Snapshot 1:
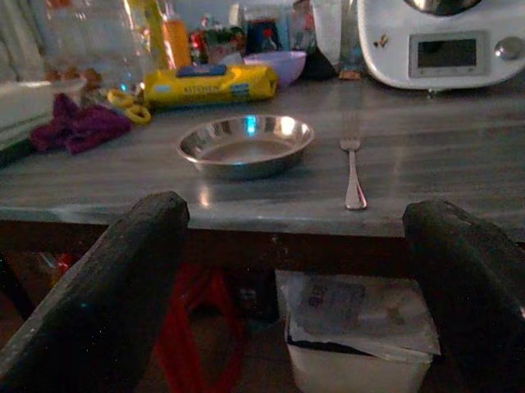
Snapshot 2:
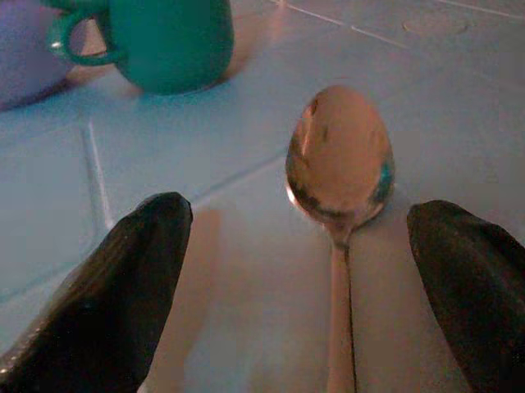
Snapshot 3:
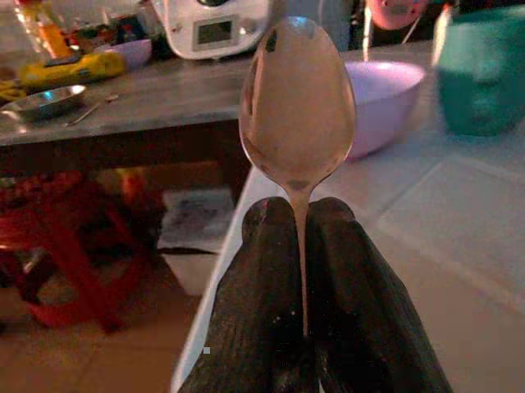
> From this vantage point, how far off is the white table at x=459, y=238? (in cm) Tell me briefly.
About 18.0cm from the camera.
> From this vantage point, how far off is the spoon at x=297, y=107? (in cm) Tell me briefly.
11.3cm from the camera.
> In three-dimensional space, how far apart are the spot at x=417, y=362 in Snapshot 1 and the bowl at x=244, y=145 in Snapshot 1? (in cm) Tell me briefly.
Best guess: 58.0cm.
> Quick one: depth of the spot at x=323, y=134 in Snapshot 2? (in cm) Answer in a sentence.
I'd estimate 11.5cm.
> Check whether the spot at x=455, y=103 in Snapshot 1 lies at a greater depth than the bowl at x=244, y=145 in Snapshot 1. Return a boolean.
true
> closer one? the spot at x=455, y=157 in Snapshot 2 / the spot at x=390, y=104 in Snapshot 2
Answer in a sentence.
The spot at x=455, y=157 in Snapshot 2 is in front.
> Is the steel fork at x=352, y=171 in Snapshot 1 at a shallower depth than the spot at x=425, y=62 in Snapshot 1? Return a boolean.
true
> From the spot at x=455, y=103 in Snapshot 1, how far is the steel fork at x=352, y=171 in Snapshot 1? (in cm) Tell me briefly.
roughly 29.5cm
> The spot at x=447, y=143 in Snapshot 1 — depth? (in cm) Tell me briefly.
Depth: 37.0cm.
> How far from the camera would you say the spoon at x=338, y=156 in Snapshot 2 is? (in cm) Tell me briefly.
11.3cm, roughly.
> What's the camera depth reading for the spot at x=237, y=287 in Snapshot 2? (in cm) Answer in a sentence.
The spot at x=237, y=287 in Snapshot 2 sits about 9.9cm away.
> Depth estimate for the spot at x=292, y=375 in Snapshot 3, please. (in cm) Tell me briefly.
About 6.3cm.
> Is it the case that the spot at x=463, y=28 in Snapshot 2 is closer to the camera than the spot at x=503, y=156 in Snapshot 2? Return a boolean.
false
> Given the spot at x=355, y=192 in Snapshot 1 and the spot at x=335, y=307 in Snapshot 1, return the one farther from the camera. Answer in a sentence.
The spot at x=335, y=307 in Snapshot 1 sits farther back.
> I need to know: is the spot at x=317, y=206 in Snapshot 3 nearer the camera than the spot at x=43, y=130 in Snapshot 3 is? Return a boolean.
true
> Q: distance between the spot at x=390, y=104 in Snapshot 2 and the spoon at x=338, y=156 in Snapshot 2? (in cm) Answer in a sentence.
It comes to 7.0cm.
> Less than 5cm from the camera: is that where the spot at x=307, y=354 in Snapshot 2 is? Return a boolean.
false
